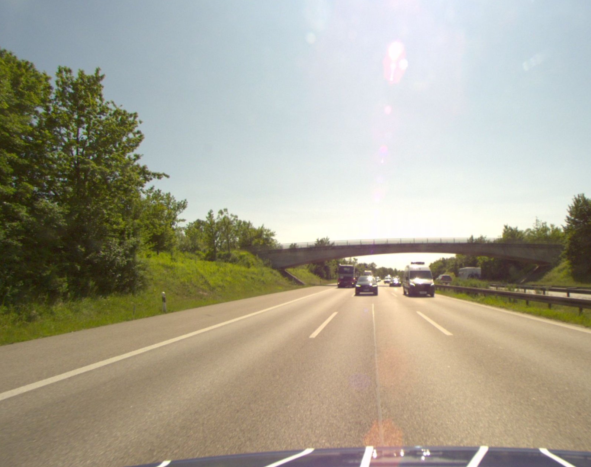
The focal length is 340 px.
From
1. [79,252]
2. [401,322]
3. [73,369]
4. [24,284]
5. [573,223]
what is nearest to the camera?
[73,369]

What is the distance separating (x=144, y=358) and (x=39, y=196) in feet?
44.6

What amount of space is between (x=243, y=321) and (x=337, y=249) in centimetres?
5064

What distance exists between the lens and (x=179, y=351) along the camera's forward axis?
28.2 ft

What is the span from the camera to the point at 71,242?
19.4 m

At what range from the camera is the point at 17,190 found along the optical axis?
57.7ft

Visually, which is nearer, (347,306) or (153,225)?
(347,306)

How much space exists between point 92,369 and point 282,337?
414cm

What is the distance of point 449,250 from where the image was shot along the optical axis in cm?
5833

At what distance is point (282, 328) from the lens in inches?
440

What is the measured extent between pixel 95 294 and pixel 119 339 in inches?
394

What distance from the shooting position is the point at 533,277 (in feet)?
182

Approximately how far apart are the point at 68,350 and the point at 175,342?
2.38 m

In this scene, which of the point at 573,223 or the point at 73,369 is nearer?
the point at 73,369

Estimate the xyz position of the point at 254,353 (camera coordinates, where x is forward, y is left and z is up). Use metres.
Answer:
(7.79, 0.86, -2.73)

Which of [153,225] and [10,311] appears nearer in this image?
[10,311]

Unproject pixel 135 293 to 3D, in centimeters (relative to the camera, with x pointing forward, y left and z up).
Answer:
(2242, 908, -377)

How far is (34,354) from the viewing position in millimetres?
9462

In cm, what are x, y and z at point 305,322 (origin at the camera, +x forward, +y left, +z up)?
(1242, -45, -330)

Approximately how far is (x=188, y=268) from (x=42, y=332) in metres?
20.5

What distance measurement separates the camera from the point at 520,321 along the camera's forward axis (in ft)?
32.6

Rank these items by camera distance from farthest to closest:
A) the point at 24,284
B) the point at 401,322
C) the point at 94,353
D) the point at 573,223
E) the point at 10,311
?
the point at 573,223 → the point at 24,284 → the point at 10,311 → the point at 401,322 → the point at 94,353

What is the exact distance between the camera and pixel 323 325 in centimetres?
1148
